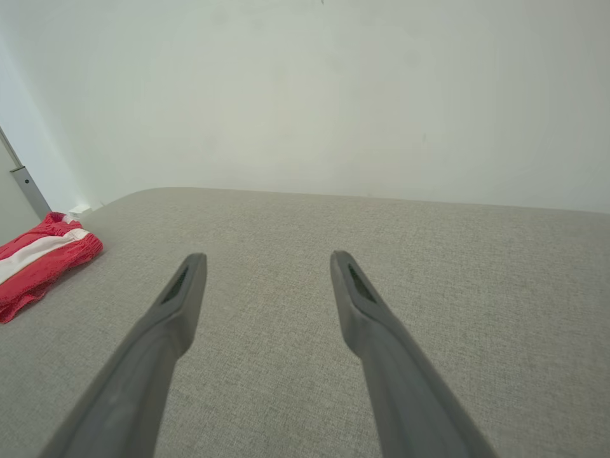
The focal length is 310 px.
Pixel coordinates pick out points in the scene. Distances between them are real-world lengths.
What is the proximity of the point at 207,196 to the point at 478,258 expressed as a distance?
0.394 m

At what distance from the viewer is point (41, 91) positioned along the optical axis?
0.876 metres

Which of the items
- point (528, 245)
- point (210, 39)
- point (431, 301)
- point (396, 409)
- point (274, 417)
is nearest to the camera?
point (396, 409)

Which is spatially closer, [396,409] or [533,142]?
[396,409]

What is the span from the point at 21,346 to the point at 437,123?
585mm

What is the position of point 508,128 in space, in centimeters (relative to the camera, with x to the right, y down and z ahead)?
(28.4, -14.0, 46.3)

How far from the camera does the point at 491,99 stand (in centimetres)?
45.6

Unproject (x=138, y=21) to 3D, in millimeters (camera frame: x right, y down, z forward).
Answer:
(-337, -422, 625)

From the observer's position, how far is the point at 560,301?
8.58 inches

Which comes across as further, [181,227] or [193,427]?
[181,227]

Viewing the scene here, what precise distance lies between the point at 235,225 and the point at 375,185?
0.305m

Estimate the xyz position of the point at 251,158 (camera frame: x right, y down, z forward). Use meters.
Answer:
(-0.115, -0.150, 0.668)

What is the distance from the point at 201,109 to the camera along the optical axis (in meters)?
0.662

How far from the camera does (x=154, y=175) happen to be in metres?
0.833

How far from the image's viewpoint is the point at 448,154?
1.674ft

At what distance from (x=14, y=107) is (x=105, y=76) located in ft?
1.540

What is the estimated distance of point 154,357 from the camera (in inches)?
2.57

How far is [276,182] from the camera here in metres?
0.668

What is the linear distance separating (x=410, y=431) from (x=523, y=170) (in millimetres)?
529

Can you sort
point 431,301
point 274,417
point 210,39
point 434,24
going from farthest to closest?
point 210,39 → point 434,24 → point 431,301 → point 274,417

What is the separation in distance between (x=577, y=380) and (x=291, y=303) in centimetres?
17.9

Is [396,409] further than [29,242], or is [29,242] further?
[29,242]

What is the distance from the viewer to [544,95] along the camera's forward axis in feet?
1.413
